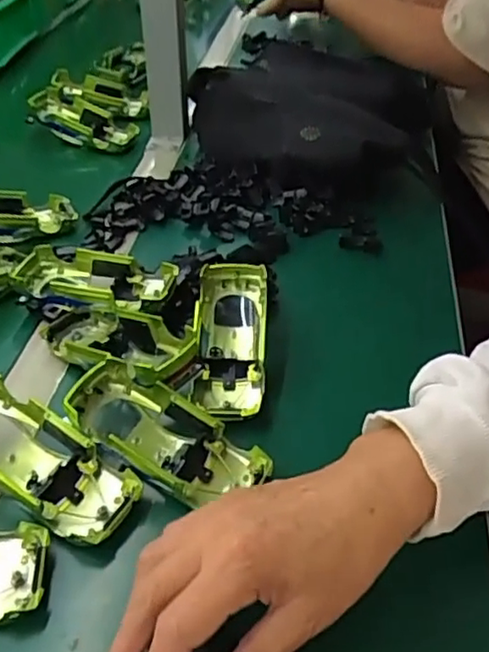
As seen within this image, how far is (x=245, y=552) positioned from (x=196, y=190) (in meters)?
0.450

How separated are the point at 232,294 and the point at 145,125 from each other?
391 millimetres

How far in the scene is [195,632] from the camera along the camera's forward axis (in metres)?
0.265

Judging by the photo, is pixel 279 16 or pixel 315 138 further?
pixel 279 16

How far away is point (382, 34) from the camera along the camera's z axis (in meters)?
1.069

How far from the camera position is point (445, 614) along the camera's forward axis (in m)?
0.319

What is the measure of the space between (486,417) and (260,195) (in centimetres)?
39.7

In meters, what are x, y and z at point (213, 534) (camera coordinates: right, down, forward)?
(-0.014, 0.096, 0.284)

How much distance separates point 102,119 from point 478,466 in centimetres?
66.7

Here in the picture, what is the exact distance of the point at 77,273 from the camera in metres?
0.539

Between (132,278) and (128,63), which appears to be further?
(128,63)

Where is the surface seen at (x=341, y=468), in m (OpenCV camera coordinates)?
(0.049, 0.073, 0.316)

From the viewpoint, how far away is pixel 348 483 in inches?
11.97

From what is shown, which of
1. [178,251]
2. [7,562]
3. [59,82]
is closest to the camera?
[7,562]

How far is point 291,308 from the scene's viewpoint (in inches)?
21.54

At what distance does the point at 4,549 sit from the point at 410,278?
43.5 centimetres

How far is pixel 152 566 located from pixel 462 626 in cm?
16.4

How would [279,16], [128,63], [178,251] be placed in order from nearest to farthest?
[178,251] → [128,63] → [279,16]

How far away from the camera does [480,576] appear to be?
0.325 m

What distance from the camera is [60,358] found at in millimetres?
474

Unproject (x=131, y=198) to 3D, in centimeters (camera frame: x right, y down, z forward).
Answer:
(-11.4, -12.9, 63.4)

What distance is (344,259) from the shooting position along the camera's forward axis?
0.593 meters

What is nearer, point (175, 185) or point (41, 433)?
point (41, 433)
